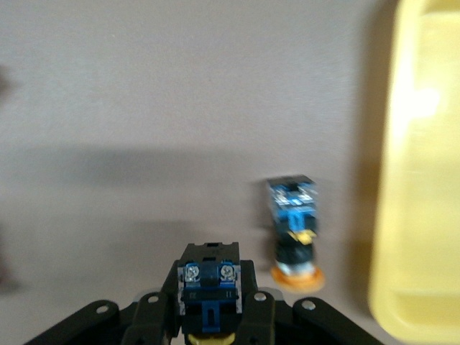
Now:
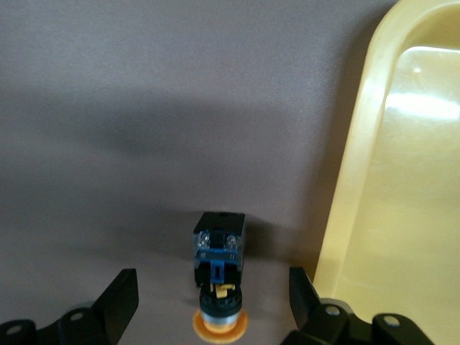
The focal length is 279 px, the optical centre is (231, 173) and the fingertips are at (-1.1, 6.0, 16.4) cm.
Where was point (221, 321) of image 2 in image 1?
[300, 267]
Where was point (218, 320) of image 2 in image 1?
[296, 266]
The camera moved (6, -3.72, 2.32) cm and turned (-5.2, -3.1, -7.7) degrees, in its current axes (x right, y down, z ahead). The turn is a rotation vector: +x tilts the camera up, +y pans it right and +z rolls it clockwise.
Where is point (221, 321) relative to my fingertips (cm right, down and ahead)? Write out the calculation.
In image 1: (300, 267)
Lens distortion: small
Corrected for the turn = (300, 267) rotated by (5.2, 3.1, 7.7) degrees = (303, 250)
Disparity in x = 303 - 221 = 82 px
Pixels from centre = 303 - 231 = 72 px
Depth = (focal length * move right - pixels from centre * move ahead) / disparity = (279 * 6 - 72 * 2.32) / 82 = (1674 - 167.04) / 82 = 1506.96 / 82 = 18.4 cm
Right of the camera = (x - centre x) * depth / focal length = (221 - 231) * 18.4 / 279 = -0.7 cm
Down from the camera = (y - centre y) * depth / focal length = (321 - 173) * 18.4 / 279 = 9.8 cm
From the fingertips = (right, down, depth) - fingertips = (-0.7, 9.8, 18.4) - (-1.1, 6.0, 16.4) = (0.4, 3.8, 2.0) cm
Between the fingers? no
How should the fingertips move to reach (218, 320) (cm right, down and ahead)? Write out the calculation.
In image 1: (296, 266)
Lens distortion: small
Corrected for the turn = (296, 266) rotated by (5.2, 3.1, 7.7) degrees = (299, 248)
Disparity in x = 299 - 218 = 81 px
Pixels from centre = 299 - 231 = 68 px
Depth = (focal length * move right - pixels from centre * move ahead) / disparity = (279 * 6 - 68 * 2.32) / 81 = (1674 - 157.76) / 81 = 1516.24 / 81 = 18.7 cm
Right of the camera = (x - centre x) * depth / focal length = (218 - 231) * 18.7 / 279 = -0.9 cm
Down from the camera = (y - centre y) * depth / focal length = (320 - 173) * 18.7 / 279 = 9.9 cm
From the fingertips = (right, down, depth) - fingertips = (-0.9, 9.9, 18.7) - (-1.1, 6.0, 16.4) = (0.2, 3.9, 2.3) cm
Between the fingers? no
